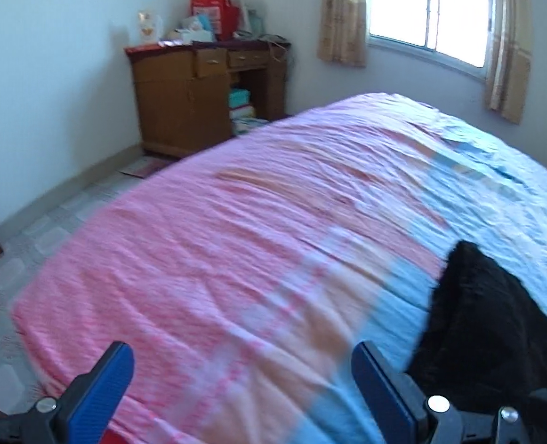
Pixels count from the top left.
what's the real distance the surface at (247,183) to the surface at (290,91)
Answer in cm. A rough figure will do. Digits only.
234

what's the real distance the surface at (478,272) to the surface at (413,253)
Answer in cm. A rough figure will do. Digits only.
9

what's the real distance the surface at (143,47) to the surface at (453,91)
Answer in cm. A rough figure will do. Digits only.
216

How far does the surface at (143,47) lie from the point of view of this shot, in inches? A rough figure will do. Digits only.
57

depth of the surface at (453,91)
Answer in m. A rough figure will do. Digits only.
1.72

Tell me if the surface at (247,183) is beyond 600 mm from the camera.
no

